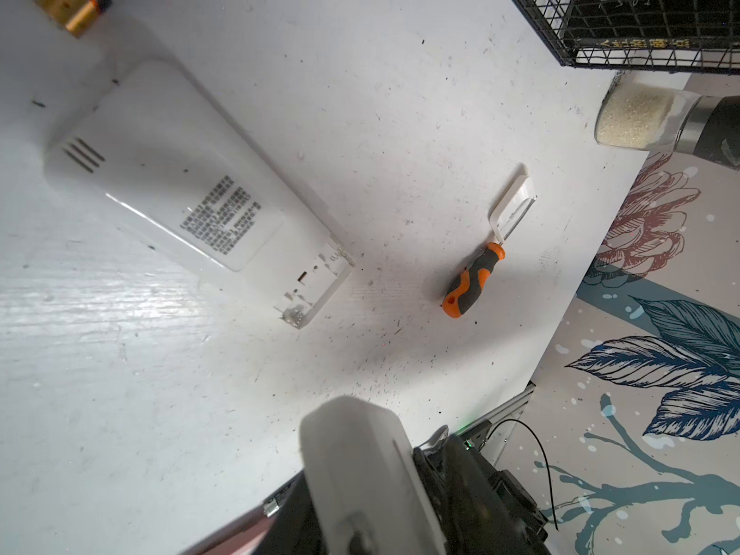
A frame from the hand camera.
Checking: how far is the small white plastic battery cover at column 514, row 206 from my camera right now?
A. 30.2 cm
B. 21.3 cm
A. 30.2 cm
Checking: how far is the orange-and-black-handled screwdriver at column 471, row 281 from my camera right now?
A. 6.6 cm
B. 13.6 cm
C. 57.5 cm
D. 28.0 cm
D. 28.0 cm
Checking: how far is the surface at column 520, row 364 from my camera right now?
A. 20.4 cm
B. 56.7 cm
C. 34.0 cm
B. 56.7 cm
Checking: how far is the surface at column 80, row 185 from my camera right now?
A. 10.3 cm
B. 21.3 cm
A. 10.3 cm
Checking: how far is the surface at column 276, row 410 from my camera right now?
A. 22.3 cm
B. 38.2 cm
A. 22.3 cm
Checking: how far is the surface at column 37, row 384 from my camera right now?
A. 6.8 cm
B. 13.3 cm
B. 13.3 cm
